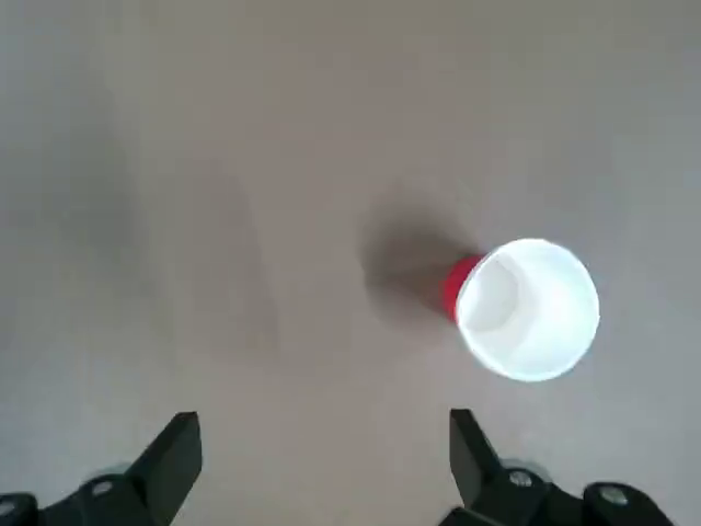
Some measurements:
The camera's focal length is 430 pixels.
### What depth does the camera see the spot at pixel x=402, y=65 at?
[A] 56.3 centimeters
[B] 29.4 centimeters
[B] 29.4 centimeters

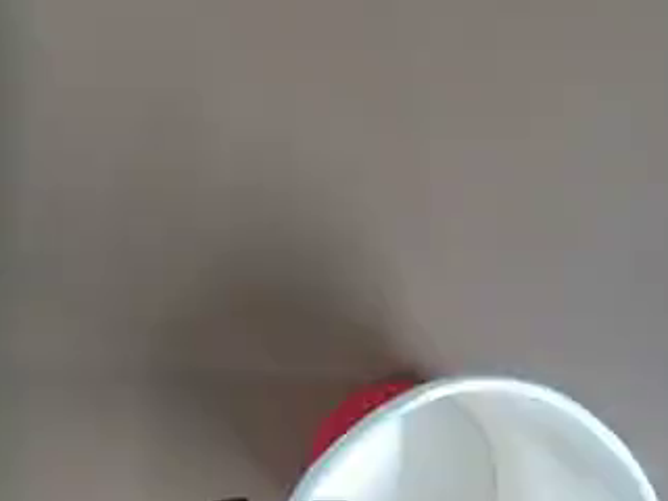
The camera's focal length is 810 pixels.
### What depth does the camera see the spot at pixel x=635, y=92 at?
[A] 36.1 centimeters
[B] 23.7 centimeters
[B] 23.7 centimeters

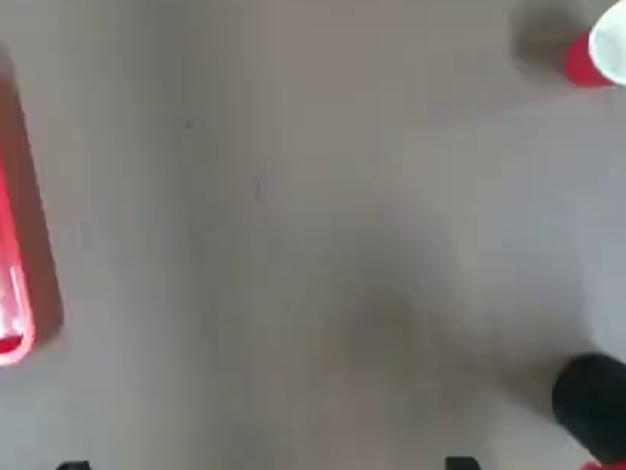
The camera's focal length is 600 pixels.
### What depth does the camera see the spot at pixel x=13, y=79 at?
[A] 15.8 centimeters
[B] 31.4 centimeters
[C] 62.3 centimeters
[C] 62.3 centimeters

